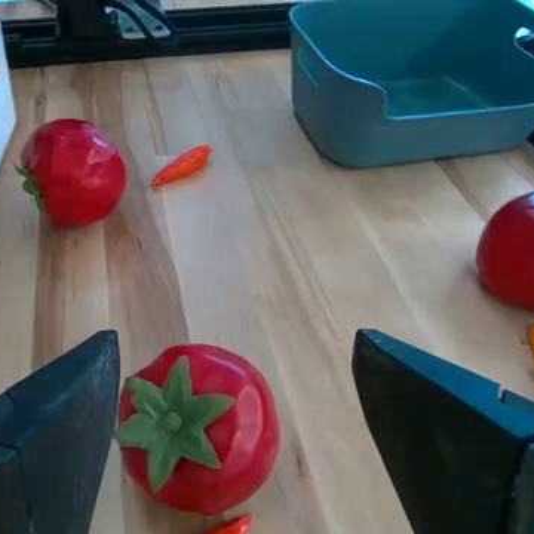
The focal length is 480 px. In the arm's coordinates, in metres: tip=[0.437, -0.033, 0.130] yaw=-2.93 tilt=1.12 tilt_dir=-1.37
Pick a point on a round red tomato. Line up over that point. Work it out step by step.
Round red tomato: pixel (199, 423)
Where the gripper would land: (227, 490)
Offset right in the image ≈ -0.010 m
Offset up in the image ≈ 0.019 m
Image right, in the arm's axes = (cos(yaw), sin(yaw)) = (cos(-2.93), sin(-2.93)) = (-0.978, -0.210)
Image up, in the arm's axes = (-sin(yaw), cos(yaw)) = (0.210, -0.978)
Move = offset right × image right + offset up × image up = -0.010 × (-0.978, -0.210) + 0.019 × (0.210, -0.978) = (0.014, -0.016) m
Goal = tip + move = (0.437, -0.033) + (0.014, -0.016) = (0.451, -0.049) m
Distance to move = √(0.014² + (-0.016)²) = 0.021 m
Lined up before the move (within 0.02 m)? 0.021 ≥ 0.02, so no
